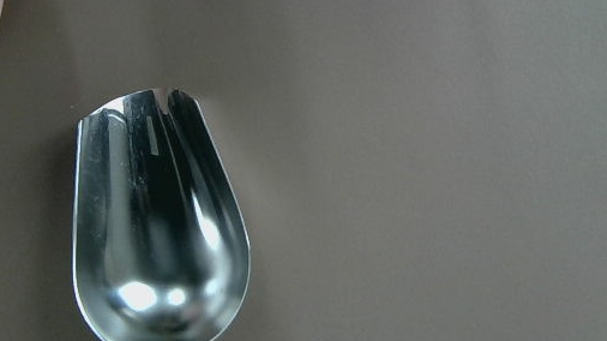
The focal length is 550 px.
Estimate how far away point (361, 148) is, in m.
0.336
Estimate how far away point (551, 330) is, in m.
0.338
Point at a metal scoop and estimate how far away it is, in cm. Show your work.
Location: (161, 251)
Endpoints: (73, 244), (248, 244)
Apparent span = 248 - 73 = 175 px
Actual span: about 9.7 cm
Depth = focal length * actual span / apparent span = 550 * 9.7 / 175 = 30.5 cm
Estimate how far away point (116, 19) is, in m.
0.336
